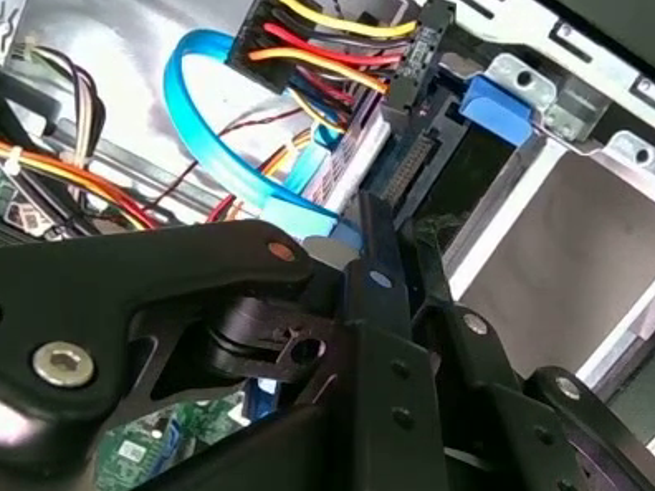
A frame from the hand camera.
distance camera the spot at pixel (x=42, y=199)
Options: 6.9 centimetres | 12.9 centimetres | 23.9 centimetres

23.9 centimetres

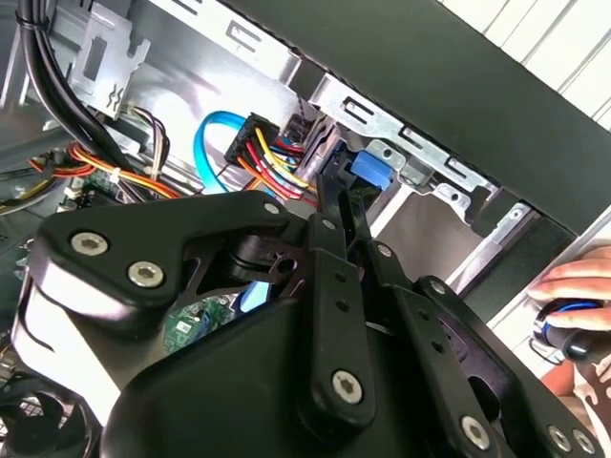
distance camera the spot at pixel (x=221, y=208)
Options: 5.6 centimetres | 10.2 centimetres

10.2 centimetres

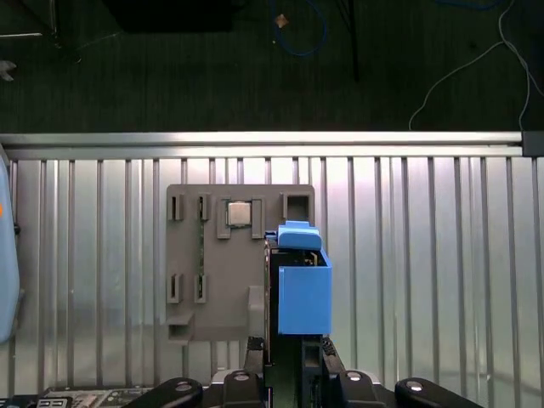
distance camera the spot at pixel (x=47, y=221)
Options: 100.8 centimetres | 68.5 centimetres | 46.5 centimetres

46.5 centimetres

